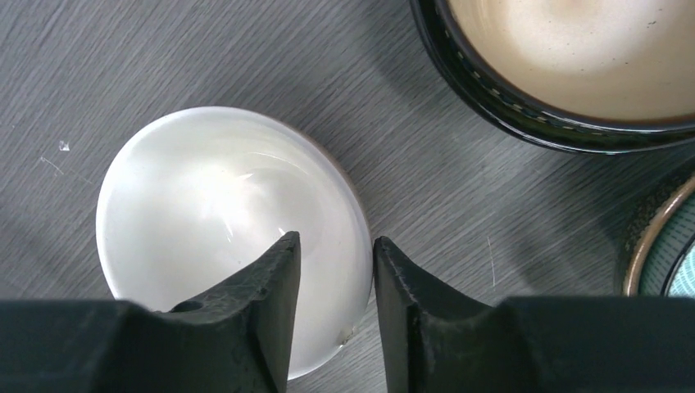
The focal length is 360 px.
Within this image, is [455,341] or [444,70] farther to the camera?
[444,70]

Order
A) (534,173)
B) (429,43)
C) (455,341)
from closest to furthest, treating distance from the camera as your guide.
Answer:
(455,341) < (429,43) < (534,173)

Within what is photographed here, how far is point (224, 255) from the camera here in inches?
6.84

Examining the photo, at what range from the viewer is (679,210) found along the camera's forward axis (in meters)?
0.108

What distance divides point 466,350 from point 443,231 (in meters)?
0.142

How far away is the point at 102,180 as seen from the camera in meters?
0.215

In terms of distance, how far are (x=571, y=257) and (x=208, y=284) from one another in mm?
181

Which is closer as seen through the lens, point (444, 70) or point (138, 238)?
point (444, 70)

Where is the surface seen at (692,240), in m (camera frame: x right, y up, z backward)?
(0.101, -0.011, -0.102)

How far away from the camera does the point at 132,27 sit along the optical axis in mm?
190

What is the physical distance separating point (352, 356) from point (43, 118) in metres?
0.236

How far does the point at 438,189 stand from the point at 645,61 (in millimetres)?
92

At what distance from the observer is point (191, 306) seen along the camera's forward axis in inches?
2.94

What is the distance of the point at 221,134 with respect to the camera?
141 mm

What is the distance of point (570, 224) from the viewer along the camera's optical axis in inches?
6.86

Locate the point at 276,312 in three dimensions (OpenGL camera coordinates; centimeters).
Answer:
(-1.8, -3.0, -9.5)

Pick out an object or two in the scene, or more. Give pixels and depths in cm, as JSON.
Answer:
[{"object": "teal bowl", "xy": [664, 246], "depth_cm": 10.8}]

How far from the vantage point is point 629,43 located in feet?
0.420
